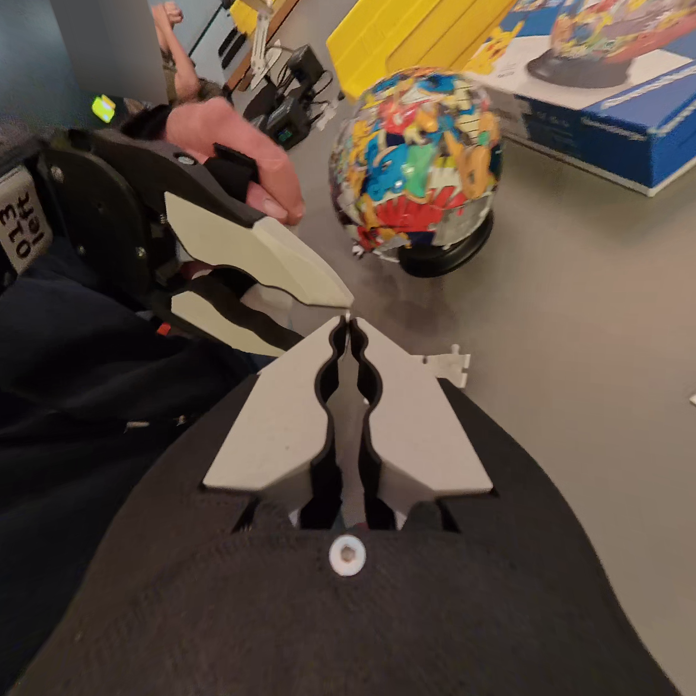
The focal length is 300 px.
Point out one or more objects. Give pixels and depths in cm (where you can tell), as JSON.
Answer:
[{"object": "yellow bin", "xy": [406, 34]}, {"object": "blue puzzle box", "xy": [607, 104], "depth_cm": 17.7}, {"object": "puzzle ball", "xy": [414, 162], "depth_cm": 18.1}]

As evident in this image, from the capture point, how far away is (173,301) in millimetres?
169

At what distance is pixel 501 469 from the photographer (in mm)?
68

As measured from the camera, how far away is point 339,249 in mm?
384

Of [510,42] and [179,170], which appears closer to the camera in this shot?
[179,170]

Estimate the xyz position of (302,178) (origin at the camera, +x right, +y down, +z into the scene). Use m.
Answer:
(-0.083, -0.309, 0.545)

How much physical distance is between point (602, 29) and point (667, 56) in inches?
2.21

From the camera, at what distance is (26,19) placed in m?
2.148

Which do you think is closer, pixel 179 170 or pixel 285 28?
pixel 179 170

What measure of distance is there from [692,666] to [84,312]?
425mm

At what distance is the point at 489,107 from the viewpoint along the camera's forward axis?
190 mm

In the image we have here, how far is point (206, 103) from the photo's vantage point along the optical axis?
0.147 meters

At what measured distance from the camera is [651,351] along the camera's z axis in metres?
0.167

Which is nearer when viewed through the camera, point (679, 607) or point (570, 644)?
point (570, 644)

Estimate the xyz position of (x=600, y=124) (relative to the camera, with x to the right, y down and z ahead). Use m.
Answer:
(0.151, -0.134, 0.182)

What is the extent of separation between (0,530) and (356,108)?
34.1 centimetres

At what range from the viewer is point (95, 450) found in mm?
227

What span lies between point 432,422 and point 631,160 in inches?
8.93
